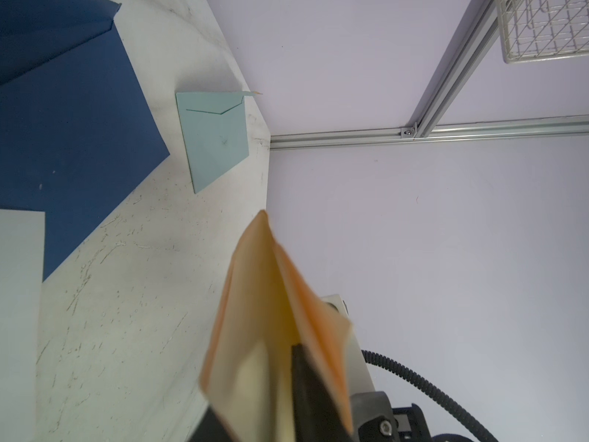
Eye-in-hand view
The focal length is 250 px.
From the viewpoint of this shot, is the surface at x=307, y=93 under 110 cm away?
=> Yep.
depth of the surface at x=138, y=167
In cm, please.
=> Approximately 21.5 cm.
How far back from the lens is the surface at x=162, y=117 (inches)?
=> Approximately 9.7 in.
